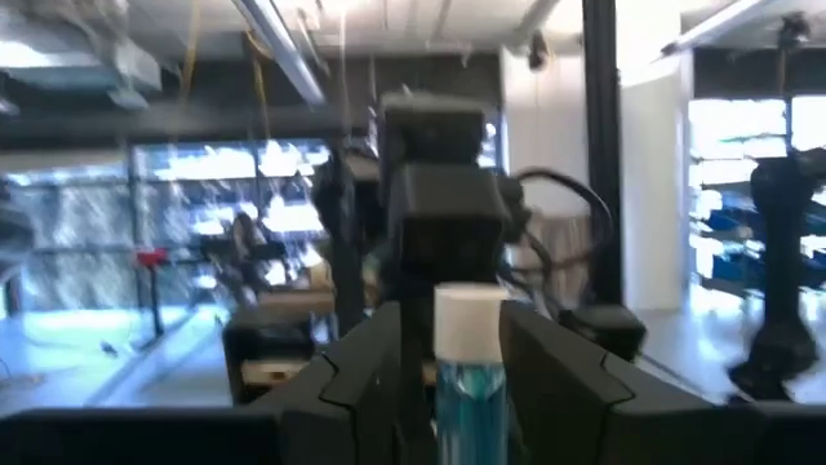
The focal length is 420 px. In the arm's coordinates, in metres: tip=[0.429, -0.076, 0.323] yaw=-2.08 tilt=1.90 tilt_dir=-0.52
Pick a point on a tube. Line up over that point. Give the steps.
Tube: at (466, 362)
Going straight down, the gripper lands at: (455, 371)
Offset right in the image ≈ 0.003 m
Offset up in the image ≈ 0.004 m
Image right, in the arm's axes = (cos(yaw), sin(yaw)) = (cos(-2.08), sin(-2.08)) = (-0.487, -0.873)
Image up, in the arm's axes = (-sin(yaw), cos(yaw)) = (0.873, -0.487)
Move = offset right * image right + offset up * image up = 0.003 * (-0.487, -0.873) + 0.004 * (0.873, -0.487) = (0.002, -0.005) m
Goal = tip + move = (0.429, -0.076) + (0.002, -0.005) = (0.431, -0.081) m
Length of the move = sqrt(0.002^2 + (-0.005)^2) = 0.005 m
Lined up to begin with (within 0.02 m)? 0.005 < 0.02, so yes
